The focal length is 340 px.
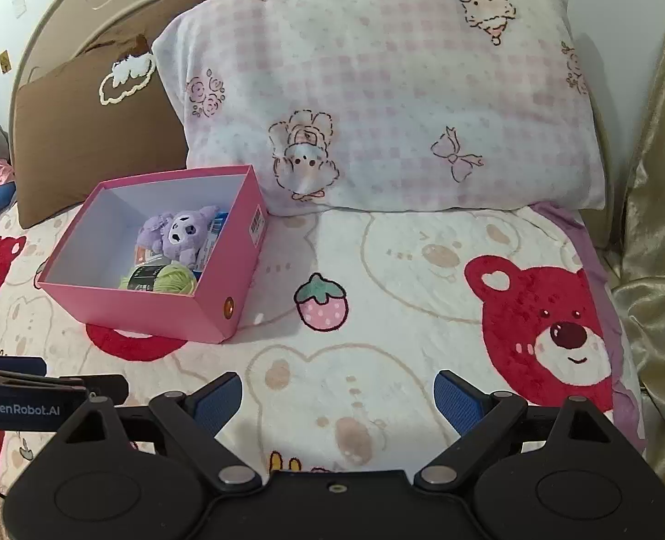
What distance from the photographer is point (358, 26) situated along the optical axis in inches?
15.07

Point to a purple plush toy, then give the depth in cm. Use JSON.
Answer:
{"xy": [179, 231], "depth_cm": 43.1}

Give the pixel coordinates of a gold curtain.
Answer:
[661, 238]

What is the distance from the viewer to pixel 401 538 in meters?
0.04

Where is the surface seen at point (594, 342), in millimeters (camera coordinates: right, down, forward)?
(314, 80, 315)

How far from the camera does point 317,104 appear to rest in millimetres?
442

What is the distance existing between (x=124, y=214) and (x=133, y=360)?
278 millimetres

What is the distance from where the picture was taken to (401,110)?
0.42 metres

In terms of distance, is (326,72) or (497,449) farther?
(326,72)

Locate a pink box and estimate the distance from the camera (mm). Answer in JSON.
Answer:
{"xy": [156, 312], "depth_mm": 344}

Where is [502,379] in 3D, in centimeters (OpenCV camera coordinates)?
(18.0, 11.3, 31.7)

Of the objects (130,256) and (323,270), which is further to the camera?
(130,256)

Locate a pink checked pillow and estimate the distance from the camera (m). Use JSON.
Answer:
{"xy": [386, 101], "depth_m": 0.423}

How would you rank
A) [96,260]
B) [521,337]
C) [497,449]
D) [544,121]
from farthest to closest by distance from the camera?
[96,260], [544,121], [521,337], [497,449]

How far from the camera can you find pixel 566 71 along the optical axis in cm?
34.4

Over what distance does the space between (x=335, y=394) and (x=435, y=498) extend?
0.980ft

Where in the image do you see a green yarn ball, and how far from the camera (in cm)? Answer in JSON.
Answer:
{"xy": [170, 280], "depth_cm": 36.3}

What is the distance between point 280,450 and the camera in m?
0.30

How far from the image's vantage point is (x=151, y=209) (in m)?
0.51

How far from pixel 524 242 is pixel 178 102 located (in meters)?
0.58

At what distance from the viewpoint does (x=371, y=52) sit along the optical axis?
39.5cm
